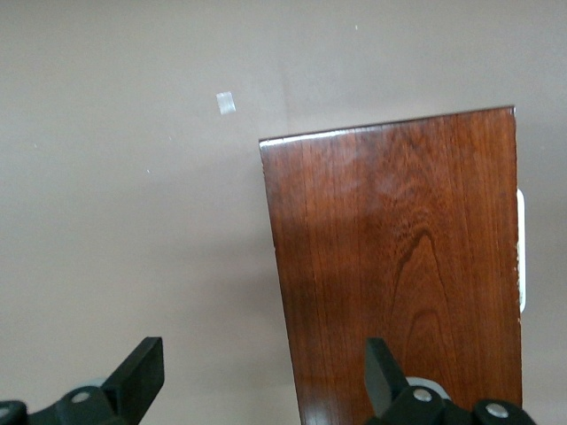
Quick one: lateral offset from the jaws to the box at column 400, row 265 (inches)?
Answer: Measured sideways from the fingers, the position of the box at column 400, row 265 is 5.1 in to the right.
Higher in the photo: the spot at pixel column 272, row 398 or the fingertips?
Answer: The fingertips are higher in the photo.
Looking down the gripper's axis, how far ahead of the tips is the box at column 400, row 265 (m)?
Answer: The approach depth from the fingertips to the box at column 400, row 265 is about 0.196 m.
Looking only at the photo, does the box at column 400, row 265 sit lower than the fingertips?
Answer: No.
